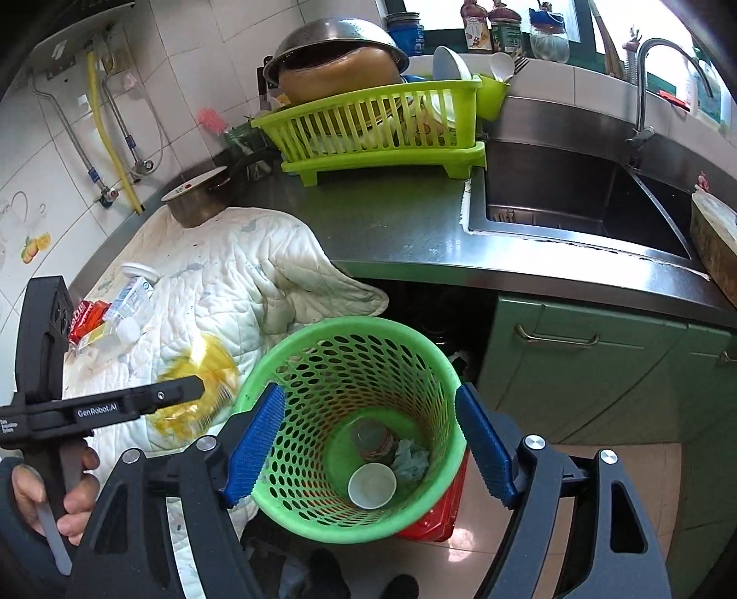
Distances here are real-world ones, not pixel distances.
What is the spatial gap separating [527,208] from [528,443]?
0.74m

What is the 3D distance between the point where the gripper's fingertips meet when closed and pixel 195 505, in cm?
9.3

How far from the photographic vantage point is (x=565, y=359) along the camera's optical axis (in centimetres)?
36.0

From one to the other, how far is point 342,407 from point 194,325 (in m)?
0.29

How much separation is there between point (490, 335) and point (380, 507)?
11.69 inches

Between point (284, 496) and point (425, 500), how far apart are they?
0.566ft

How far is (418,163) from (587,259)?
30.8cm

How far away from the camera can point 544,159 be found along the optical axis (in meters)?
0.51

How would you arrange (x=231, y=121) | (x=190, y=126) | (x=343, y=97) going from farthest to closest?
(x=231, y=121) > (x=190, y=126) > (x=343, y=97)

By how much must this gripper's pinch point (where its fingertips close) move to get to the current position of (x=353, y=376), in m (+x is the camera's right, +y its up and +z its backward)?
(-0.022, -0.062, -0.311)

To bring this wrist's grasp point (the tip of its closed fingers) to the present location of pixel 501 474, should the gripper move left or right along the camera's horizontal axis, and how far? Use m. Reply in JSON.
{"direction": "right", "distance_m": 0.038}

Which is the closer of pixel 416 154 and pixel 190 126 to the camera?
pixel 416 154

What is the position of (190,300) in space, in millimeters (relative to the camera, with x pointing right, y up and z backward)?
(-265, 20, -367)

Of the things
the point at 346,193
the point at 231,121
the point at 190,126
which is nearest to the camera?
the point at 346,193

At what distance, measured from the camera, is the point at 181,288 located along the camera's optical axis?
1.299 ft

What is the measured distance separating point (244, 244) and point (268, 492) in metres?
0.36

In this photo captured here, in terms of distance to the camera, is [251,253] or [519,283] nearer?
[519,283]

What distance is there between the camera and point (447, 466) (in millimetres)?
227

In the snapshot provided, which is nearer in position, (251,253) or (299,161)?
(251,253)

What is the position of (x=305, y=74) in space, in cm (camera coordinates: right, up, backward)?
(-10.1, 38.8, -33.0)

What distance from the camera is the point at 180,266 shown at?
455 millimetres

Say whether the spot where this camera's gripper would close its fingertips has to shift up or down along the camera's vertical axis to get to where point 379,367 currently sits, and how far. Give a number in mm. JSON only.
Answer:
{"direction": "down", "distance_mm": 41}

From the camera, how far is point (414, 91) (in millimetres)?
315

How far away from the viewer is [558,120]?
1.438 ft

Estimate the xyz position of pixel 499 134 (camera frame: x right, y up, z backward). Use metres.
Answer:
(0.320, 0.435, -0.532)

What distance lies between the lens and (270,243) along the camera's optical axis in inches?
15.49

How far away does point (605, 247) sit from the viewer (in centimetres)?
26.7
